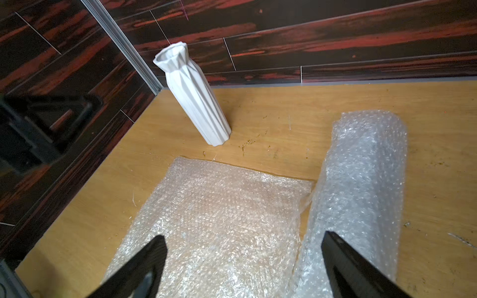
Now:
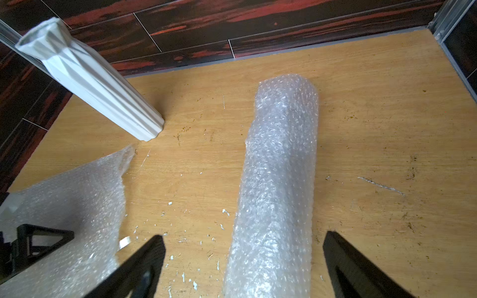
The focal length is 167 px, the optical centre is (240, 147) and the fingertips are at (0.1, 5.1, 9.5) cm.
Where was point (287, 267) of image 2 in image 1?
out of view
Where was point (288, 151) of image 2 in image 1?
[378, 188]
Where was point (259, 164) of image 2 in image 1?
[343, 194]
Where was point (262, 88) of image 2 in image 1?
[346, 119]
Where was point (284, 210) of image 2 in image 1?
[371, 248]
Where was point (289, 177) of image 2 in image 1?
[378, 215]
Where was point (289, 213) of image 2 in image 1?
[377, 253]
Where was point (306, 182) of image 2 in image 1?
[395, 225]
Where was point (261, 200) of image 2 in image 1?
[343, 231]
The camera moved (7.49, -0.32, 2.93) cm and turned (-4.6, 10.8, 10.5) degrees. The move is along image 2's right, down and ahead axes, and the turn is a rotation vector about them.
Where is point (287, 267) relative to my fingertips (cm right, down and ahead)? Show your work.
Match in image 1: out of view, so can't triangulate
Depth ≈ 17.6 cm
Right of the camera ≈ 4.9 cm
Down from the camera ≈ 11.8 cm
Offset = (right, down, depth) − fingertips = (4.9, 11.8, 17.6) − (0.1, 5.1, 9.5) = (4.8, 6.7, 8.1) cm
If I closed now, would that point be between the fingertips? no
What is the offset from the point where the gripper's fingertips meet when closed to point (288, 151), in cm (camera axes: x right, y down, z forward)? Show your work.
Match in image 1: (378, 188)
Lens distortion: small
Without the rotation = (378, 188) rotated by (4.6, -10.8, -10.5) degrees = (334, 150)
Shift in x = 334 − 288 = 46 px
Pixels from centre = 334 − 240 = 94 px
Depth = (focal length × move right − pixels from centre × move ahead) ÷ shift = (167 × 7.49 − 94 × 2.93) ÷ 46 = (1250.83 − 275.42) ÷ 46 = 975.41 ÷ 46 = 21.2 cm
Right of the camera = (x − centre x) × depth ÷ focal length = (288 − 240) × 21.2 ÷ 167 = 6.1 cm
Down from the camera = (y − centre y) × depth ÷ focal length = (151 − 147) × 21.2 ÷ 167 = 0.5 cm
Offset = (right, down, depth) − fingertips = (6.1, 0.5, 21.2) − (0.1, 5.1, 9.5) = (6.0, -4.6, 11.7) cm
If I closed now, would that point be between the fingertips? no
